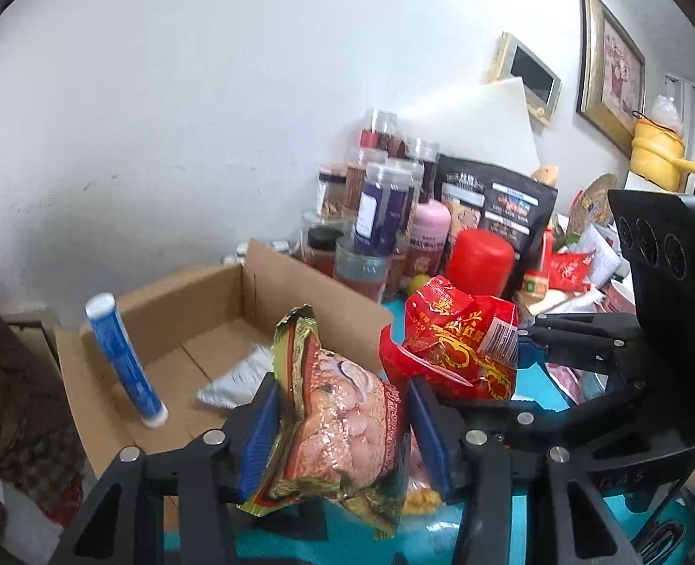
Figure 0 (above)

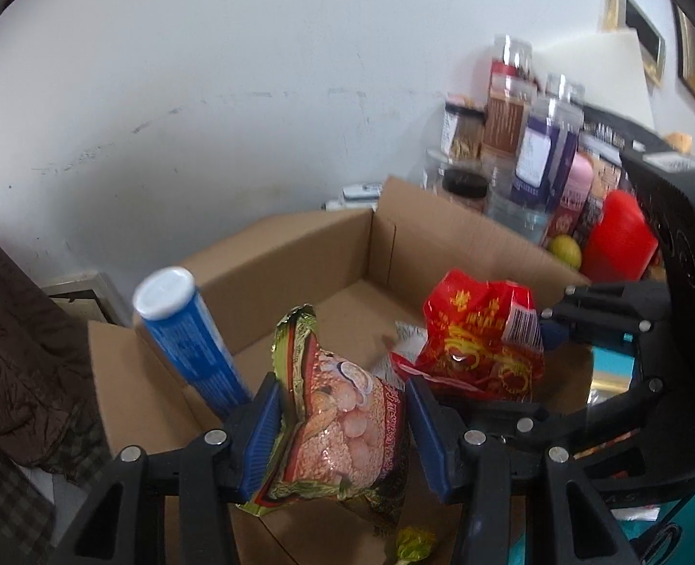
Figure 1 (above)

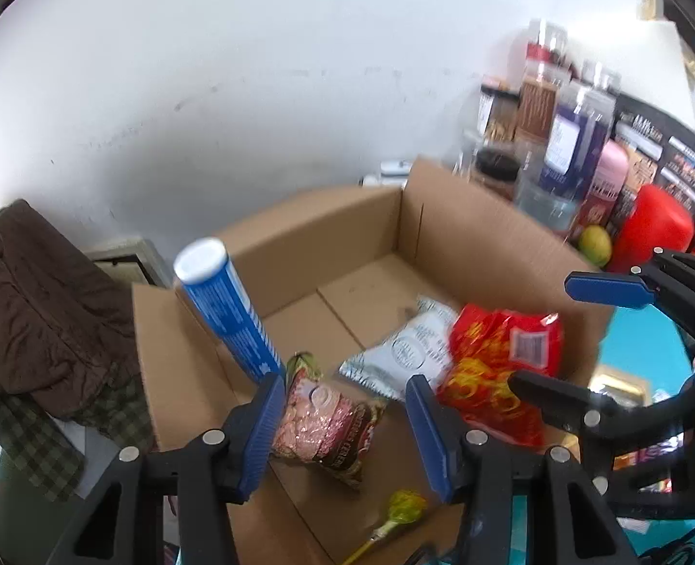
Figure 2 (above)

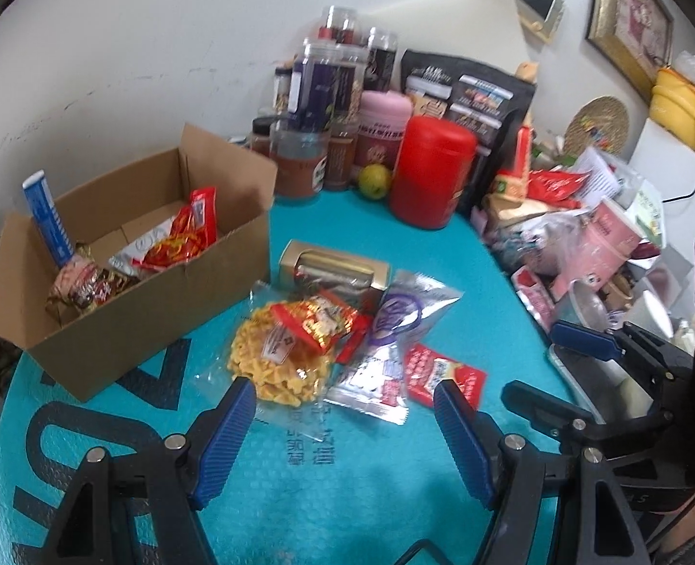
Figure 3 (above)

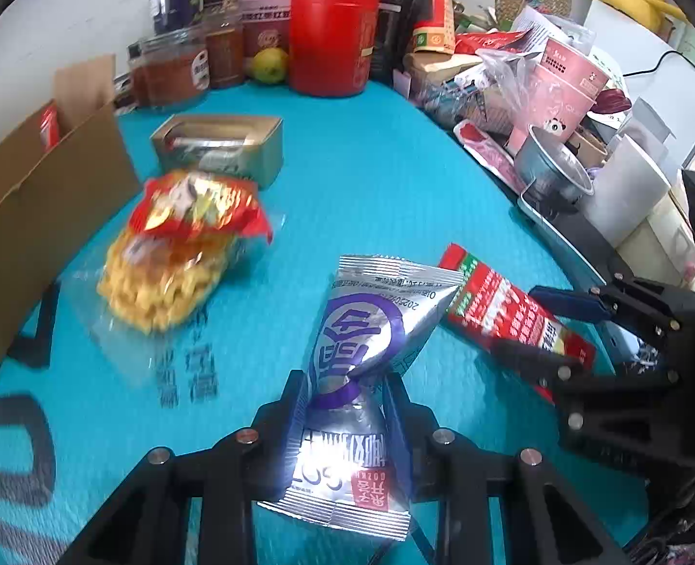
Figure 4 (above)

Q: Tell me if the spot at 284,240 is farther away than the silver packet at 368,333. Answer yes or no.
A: yes
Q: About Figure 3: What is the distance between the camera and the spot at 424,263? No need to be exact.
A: about 367 millimeters
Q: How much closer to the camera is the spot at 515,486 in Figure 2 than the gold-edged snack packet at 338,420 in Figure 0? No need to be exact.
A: 25 millimeters
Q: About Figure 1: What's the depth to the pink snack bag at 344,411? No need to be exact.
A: about 86 millimeters
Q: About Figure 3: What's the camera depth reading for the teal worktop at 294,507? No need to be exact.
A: about 158 millimeters
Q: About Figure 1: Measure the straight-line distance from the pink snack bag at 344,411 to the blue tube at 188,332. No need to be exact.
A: about 69 millimeters
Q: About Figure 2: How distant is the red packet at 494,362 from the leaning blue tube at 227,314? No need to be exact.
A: about 169 millimeters
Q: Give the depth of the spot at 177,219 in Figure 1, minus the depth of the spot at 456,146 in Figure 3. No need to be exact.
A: 122 millimeters
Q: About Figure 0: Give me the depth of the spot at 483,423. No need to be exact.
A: about 100 millimeters
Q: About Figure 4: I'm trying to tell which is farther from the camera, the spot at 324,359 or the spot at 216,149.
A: the spot at 216,149
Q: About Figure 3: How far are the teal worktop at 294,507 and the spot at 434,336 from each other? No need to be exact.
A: about 205 millimeters
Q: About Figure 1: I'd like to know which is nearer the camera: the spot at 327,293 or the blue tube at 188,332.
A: the blue tube at 188,332
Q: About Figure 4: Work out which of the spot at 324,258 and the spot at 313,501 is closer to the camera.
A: the spot at 313,501
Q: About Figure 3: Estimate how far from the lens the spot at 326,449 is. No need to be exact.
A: about 194 millimeters
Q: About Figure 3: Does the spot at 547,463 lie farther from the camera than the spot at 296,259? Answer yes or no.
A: no
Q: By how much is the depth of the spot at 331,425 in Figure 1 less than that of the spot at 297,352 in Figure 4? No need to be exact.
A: 67 millimeters
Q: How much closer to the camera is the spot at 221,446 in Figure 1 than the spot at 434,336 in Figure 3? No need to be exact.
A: 220 millimeters
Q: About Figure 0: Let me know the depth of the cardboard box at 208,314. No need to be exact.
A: about 362 millimeters
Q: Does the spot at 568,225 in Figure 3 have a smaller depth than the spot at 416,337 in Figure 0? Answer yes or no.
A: no
